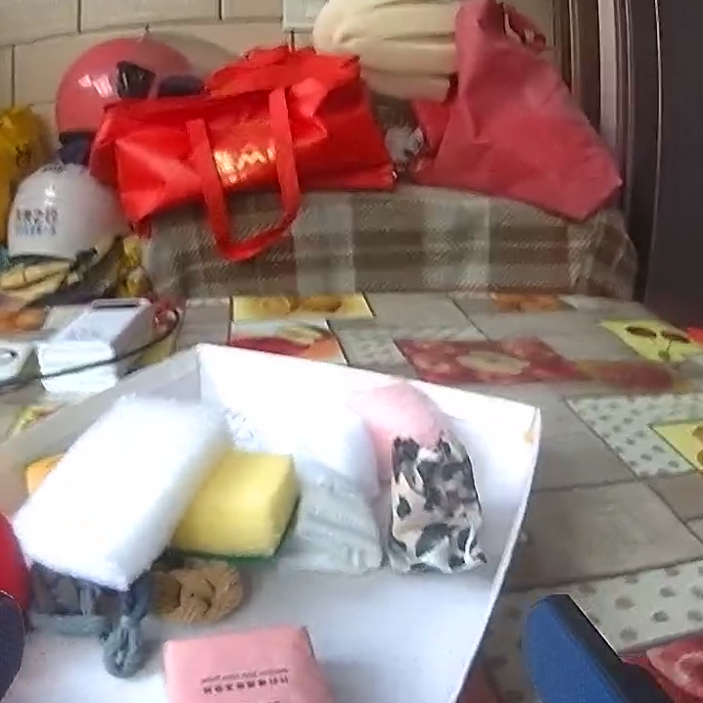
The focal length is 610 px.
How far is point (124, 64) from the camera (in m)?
0.781
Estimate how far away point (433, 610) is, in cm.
24.2
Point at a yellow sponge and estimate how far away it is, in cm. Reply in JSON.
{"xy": [239, 513], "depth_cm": 22.8}
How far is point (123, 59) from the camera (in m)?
0.788
